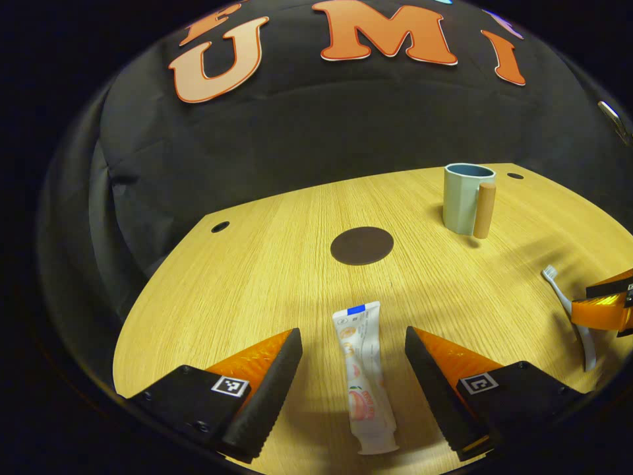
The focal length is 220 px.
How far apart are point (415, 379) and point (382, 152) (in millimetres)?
601

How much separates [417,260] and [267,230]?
31.1 centimetres

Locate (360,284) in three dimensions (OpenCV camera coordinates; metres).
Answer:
(0.053, 0.067, 0.251)

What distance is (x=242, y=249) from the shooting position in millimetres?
407

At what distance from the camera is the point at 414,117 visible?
17.71 inches

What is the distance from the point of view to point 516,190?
1.106ft

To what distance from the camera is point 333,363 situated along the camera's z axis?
0.553 ft

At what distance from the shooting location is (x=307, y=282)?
0.280 metres

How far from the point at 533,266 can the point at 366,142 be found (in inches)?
20.51

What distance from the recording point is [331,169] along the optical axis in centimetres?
59.1

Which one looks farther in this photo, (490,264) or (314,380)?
(490,264)

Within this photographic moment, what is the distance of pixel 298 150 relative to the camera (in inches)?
21.45

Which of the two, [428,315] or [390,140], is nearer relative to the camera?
[428,315]

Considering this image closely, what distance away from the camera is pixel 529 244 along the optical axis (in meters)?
0.198

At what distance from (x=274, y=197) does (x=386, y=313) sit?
527 mm

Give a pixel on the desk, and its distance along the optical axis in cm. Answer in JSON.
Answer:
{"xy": [246, 290], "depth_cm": 29.7}

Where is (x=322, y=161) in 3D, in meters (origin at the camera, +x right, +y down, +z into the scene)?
(0.012, -0.246, 0.573)

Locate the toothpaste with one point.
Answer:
[362, 376]

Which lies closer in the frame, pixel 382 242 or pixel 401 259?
pixel 401 259
